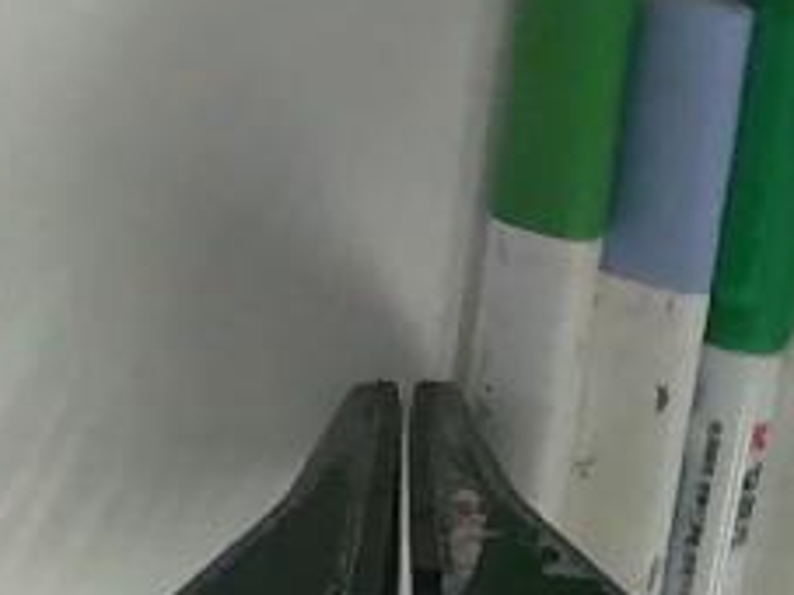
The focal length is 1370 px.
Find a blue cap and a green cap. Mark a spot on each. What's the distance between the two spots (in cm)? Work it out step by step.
Blue cap: at (687, 82), depth ~ 13.9 cm
Green cap: at (568, 29), depth ~ 13.5 cm
Gap in the image plane ~ 1.3 cm
Depth gap = 13.9 - 13.5 = 0.4 cm
Total distance = sqrt(gap in the image plane**2 + depth gap**2) = sqrt(1.3**2 + 0.4**2) = 1.4 cm
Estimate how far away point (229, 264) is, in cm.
14.1
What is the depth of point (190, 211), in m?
0.139
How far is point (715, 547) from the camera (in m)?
0.155
